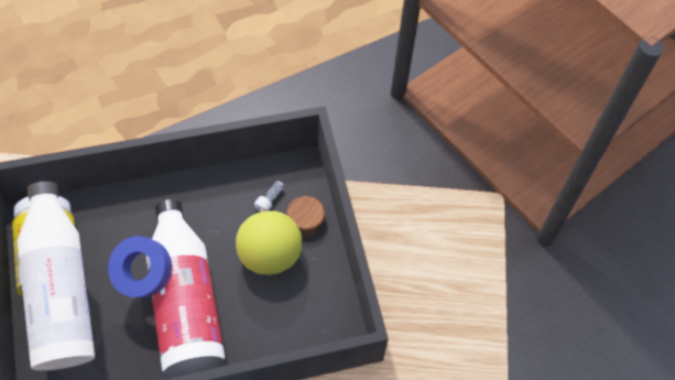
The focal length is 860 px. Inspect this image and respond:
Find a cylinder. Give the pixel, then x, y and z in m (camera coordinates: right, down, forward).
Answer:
(306,215), at (-0.036, 0.030, 1.024)

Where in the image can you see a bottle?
(185, 300)

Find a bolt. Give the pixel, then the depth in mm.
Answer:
[269,197], 1042 mm

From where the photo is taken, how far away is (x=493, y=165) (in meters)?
1.081

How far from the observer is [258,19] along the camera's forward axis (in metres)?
1.984

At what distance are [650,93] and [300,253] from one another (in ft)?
1.428

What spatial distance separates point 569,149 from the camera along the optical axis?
109.7 centimetres

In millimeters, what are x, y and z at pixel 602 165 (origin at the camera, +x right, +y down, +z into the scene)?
(339, -31, 1086)

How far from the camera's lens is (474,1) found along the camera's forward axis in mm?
971

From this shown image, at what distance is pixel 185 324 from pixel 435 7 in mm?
441

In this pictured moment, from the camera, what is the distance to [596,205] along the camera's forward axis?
1.069 m

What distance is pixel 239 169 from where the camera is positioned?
3.528ft

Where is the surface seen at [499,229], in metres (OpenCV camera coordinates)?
(0.198, 0.049, 1.048)

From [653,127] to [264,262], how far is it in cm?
54.7

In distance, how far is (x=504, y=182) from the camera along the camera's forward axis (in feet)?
3.511

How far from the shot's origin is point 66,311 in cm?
86.7
